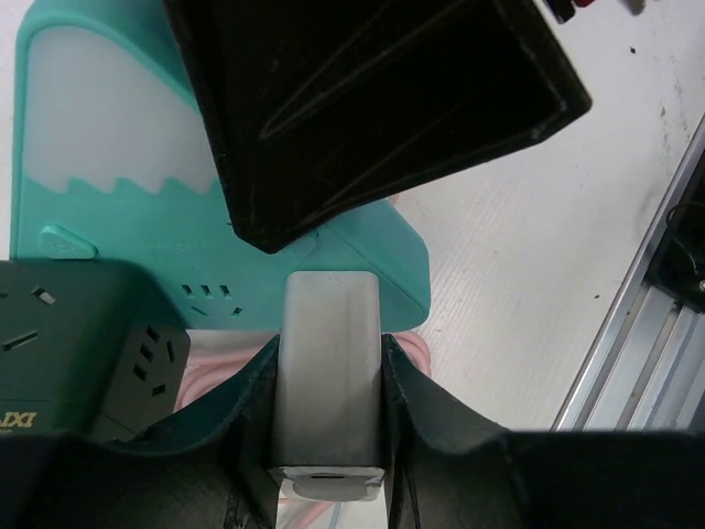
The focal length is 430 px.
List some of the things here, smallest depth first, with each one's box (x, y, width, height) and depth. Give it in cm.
- teal plastic case: [11, 0, 419, 332]; 9.9 cm
- dark green box: [0, 260, 189, 181]; 11.1 cm

